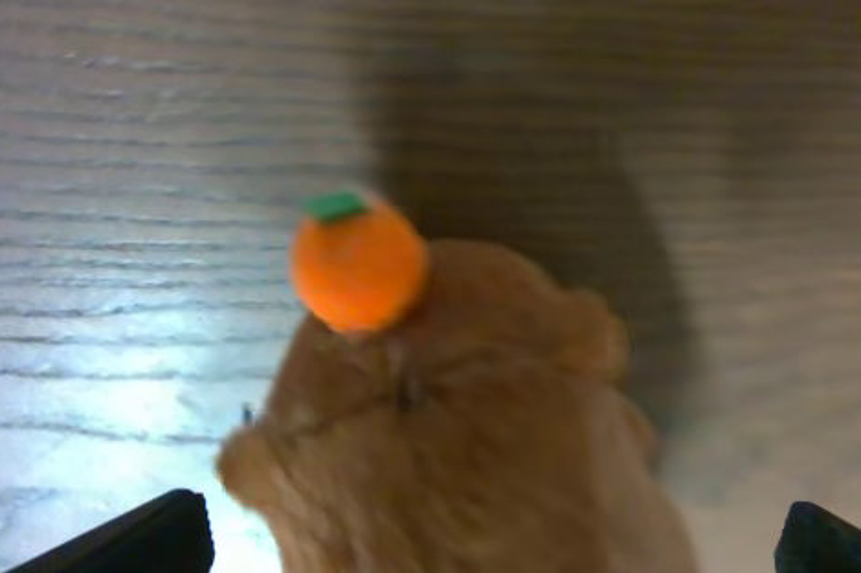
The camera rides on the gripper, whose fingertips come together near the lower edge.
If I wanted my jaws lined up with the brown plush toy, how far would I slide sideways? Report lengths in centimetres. left: 0.7 centimeters
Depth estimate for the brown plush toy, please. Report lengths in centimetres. ~8.7 centimeters
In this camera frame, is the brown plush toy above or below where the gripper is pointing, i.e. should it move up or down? up
